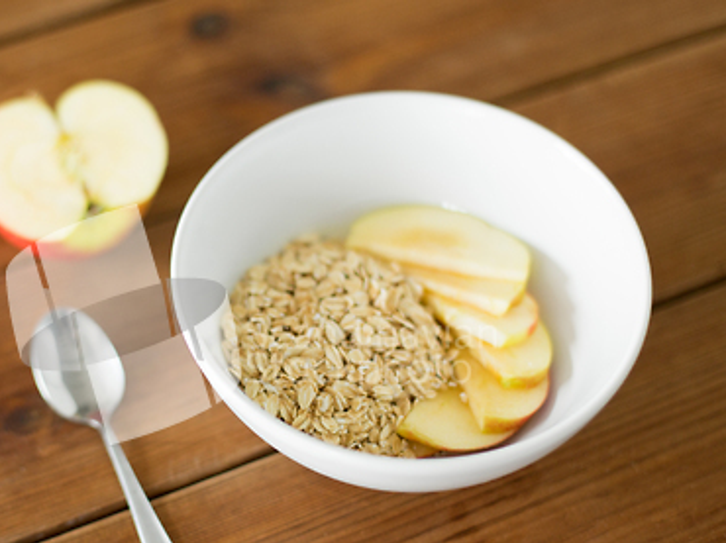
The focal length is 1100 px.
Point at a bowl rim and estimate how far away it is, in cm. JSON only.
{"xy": [454, 459], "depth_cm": 33.8}
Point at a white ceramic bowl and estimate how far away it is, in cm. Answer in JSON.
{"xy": [450, 175], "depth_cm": 42.7}
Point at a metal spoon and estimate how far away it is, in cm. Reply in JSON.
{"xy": [85, 406], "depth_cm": 40.8}
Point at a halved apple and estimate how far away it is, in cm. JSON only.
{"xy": [65, 159], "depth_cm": 45.4}
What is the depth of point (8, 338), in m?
0.43
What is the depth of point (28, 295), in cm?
44.0
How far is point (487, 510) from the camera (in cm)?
38.8
